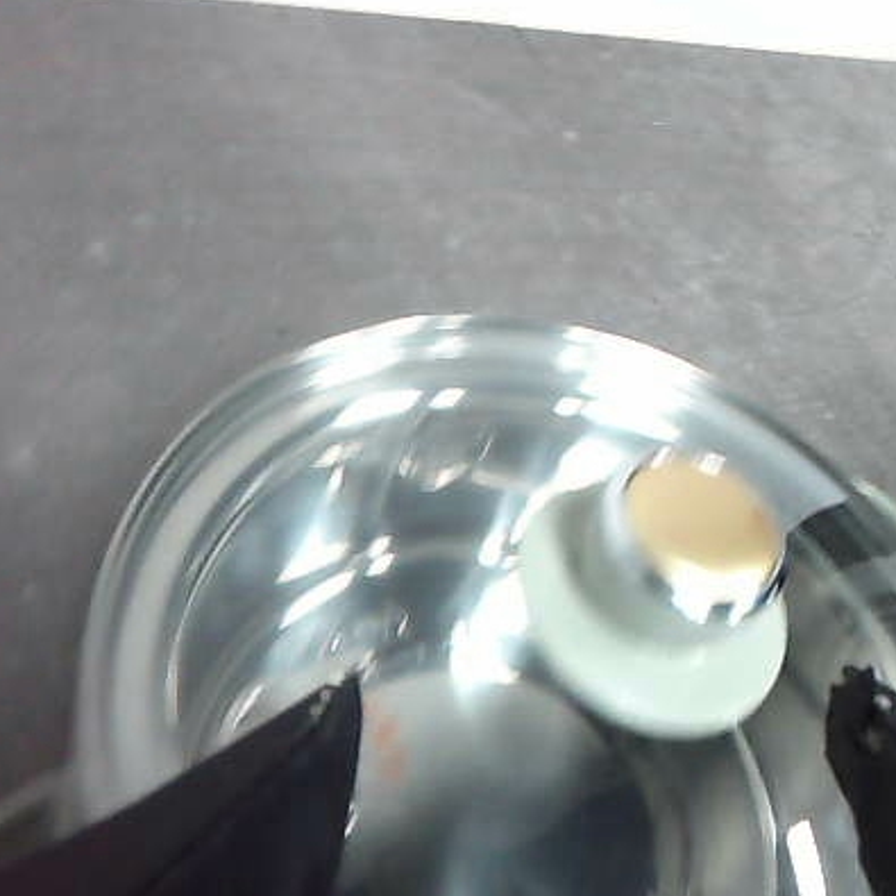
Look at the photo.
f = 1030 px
In this picture, how far from the camera is the lid at (568, 869)? Answer in a sentence. Along the camera's viewing axis, the lid at (568, 869) is 35.3 centimeters out.
Give the horizontal offset in the image from the fingertips to the lid at (568, 869). Answer in a sentence. Measured left/right from the fingertips, the lid at (568, 869) sits 1.0 centimeters left.
State the up/down offset of the lid at (568, 869) from the gripper's pointing line in the tool frame. Answer in a sentence. Seen from the wrist camera, the lid at (568, 869) sits off the gripper axis vertically, at 17.1 centimeters down.
